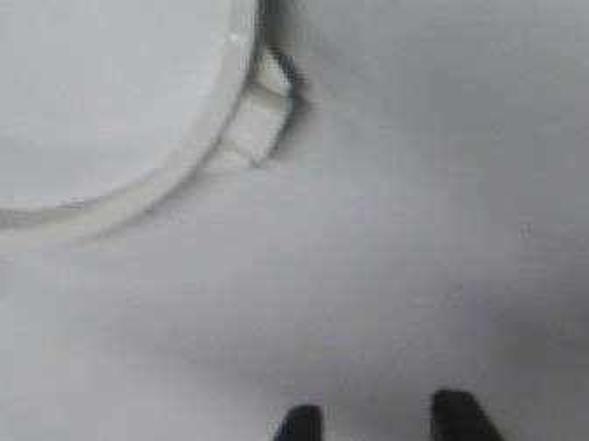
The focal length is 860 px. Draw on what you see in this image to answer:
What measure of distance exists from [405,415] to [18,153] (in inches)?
4.66

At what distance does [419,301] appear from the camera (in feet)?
0.72

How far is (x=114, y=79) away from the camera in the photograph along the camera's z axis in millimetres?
213

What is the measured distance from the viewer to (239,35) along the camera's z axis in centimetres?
20.9

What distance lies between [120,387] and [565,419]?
11.8 cm

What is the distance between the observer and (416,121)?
210 mm

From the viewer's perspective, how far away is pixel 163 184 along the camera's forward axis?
21.8 centimetres

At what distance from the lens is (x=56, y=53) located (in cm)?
21.2

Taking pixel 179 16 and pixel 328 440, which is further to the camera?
pixel 328 440

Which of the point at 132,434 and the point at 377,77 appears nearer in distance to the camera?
the point at 377,77

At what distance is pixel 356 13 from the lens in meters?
0.21

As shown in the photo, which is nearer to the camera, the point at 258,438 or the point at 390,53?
the point at 390,53

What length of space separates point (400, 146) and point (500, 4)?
41mm

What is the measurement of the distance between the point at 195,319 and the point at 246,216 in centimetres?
3.0

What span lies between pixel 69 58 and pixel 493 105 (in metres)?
0.10

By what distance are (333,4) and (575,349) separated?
10.8cm

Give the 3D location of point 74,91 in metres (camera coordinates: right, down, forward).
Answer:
(-0.052, -0.031, 0.214)

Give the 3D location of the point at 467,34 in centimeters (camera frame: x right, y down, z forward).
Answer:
(4.1, -4.5, 20.4)

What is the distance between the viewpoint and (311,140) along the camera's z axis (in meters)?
0.21

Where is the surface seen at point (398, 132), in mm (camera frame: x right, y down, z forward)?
(26, -22, 210)

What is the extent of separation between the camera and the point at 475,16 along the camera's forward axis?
203 mm
